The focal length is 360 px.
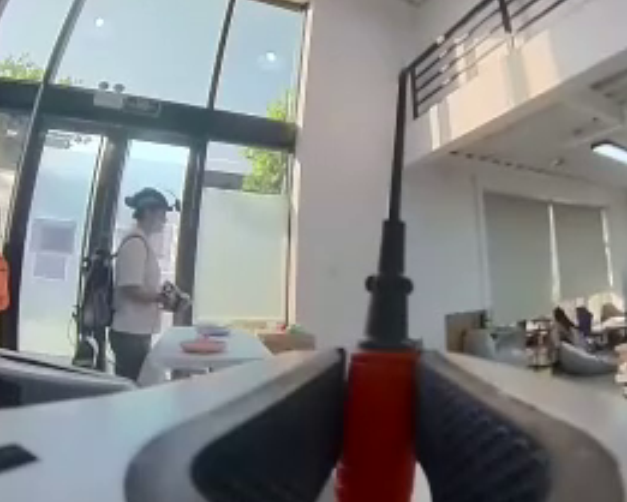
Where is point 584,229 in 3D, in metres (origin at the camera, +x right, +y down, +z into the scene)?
(4.523, -0.185, 5.042)

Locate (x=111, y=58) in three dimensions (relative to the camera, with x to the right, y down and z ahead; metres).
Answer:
(-2.209, -1.884, 3.319)

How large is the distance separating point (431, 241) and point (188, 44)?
139.51 inches

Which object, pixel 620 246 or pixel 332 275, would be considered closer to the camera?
pixel 332 275

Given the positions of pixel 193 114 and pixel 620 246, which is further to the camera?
pixel 620 246

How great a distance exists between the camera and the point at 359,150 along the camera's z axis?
3791 mm

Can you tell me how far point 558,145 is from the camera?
348.9cm

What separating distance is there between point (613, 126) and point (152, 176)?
4.475m

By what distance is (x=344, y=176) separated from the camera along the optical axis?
146.78 inches

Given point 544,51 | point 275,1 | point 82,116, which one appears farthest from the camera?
point 275,1

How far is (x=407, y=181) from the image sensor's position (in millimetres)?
3954

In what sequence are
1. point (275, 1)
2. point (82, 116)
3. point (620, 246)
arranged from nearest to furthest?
point (82, 116), point (275, 1), point (620, 246)

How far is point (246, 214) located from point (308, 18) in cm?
247.7

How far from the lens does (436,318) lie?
396.3 cm

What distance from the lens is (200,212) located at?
140.00 inches

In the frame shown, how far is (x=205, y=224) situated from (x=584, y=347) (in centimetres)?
525.6

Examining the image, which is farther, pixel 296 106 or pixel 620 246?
pixel 620 246

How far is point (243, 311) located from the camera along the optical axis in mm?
3618

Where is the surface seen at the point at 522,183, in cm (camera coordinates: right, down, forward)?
(294.5, -87.4, 449.4)

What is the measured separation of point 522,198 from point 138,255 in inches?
189.85

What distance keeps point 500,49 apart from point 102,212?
402.4 cm

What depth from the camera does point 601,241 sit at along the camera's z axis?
5151mm

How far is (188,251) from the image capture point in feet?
11.433
